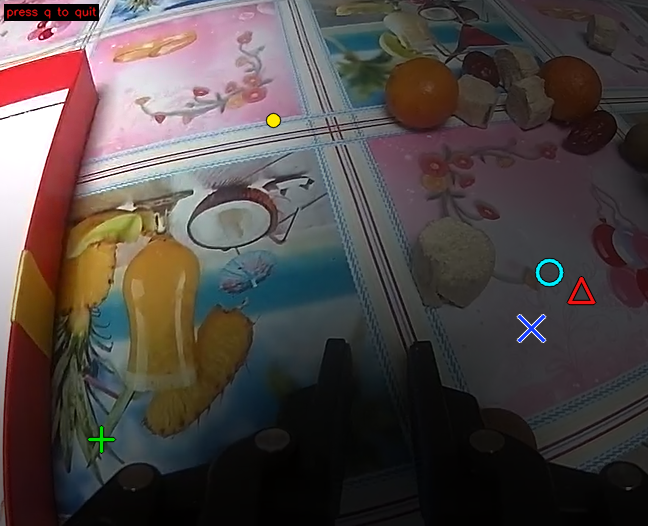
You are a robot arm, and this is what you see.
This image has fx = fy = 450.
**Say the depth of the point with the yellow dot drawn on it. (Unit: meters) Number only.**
0.188

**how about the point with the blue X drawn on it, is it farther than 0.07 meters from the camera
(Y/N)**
Y

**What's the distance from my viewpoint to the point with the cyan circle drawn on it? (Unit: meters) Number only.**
0.141

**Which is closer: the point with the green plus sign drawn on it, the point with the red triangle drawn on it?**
point with the green plus sign drawn on it

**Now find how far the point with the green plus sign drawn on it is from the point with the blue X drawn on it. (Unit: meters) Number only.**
0.134

